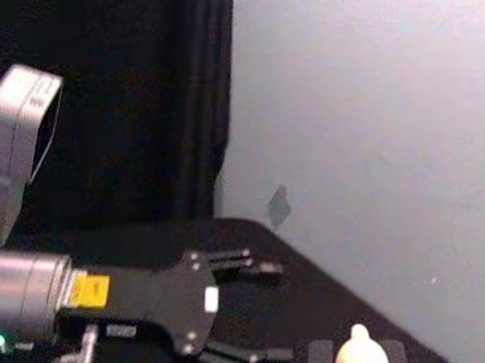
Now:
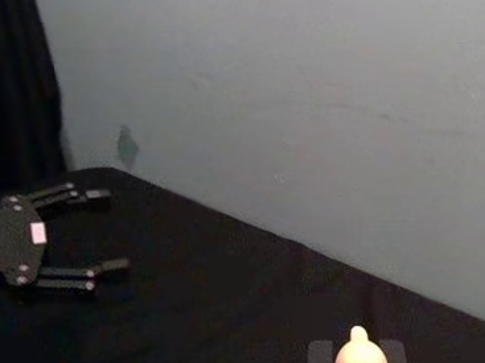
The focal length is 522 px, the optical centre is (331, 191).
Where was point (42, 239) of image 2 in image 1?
[214, 307]
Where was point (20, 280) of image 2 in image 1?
[186, 349]
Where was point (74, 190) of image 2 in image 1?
[249, 259]
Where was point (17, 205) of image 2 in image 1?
[196, 263]
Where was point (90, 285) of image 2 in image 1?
out of view
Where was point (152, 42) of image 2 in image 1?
[334, 115]
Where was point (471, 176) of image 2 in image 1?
out of view
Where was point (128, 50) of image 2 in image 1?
[307, 117]
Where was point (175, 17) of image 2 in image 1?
[364, 97]
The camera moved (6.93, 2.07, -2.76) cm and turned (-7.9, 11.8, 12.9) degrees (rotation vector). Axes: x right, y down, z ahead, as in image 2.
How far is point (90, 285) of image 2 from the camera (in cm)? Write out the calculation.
Match in image 1: out of view, so can't triangulate
Depth by eye ~ 35.5 cm
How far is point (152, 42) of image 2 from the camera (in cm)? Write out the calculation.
Match in image 1: (334, 115)
Lens distortion: small
Without the rotation = (334, 115) rotated by (7.9, -11.8, -12.9) degrees = (198, 51)
Shift in x = 198 - 152 = 46 px
Pixels from centre = 198 - 331 = -133 px
Depth = (focal length * move right - pixels from centre * move ahead) / shift = (522 * 6.93 - (-133) * (-2.76)) / 46 = (3617.46 - 367.08) / 46 = 3250.38 / 46 = 70.7 cm
